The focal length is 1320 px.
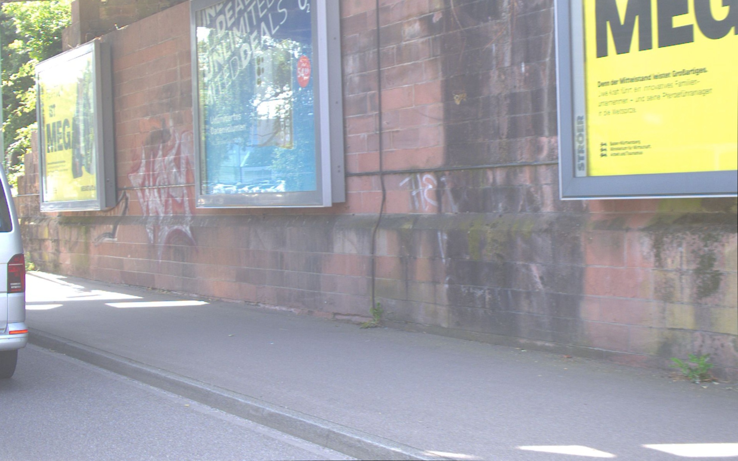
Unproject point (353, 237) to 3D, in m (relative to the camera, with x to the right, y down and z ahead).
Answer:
(-0.14, 0.13, 14.31)

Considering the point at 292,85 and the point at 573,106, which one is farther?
the point at 292,85

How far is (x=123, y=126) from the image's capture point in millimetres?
21320

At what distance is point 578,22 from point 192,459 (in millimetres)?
4759

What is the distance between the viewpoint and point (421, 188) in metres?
13.2

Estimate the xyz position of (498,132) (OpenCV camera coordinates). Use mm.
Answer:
(1198, -839, 11920)

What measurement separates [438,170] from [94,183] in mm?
10676

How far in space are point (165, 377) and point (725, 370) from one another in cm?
447

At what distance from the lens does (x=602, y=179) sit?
33.8 feet

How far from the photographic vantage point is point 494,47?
12039 millimetres

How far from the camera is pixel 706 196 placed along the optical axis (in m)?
9.22

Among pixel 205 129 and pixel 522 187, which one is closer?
pixel 522 187

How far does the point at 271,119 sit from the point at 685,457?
9.32 meters

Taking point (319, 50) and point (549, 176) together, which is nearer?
point (549, 176)

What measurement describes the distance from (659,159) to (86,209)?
1405 centimetres

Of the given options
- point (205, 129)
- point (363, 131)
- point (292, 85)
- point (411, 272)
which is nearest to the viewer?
point (411, 272)

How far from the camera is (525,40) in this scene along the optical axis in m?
11.5

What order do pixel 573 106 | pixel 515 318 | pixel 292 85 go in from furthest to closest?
pixel 292 85 → pixel 515 318 → pixel 573 106

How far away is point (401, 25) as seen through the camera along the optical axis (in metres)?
13.4

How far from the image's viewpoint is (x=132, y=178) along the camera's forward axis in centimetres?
2102

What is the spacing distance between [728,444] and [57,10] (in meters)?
20.3

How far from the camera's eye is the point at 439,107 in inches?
498

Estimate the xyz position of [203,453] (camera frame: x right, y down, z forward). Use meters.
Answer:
(-1.00, 1.39, 8.10)
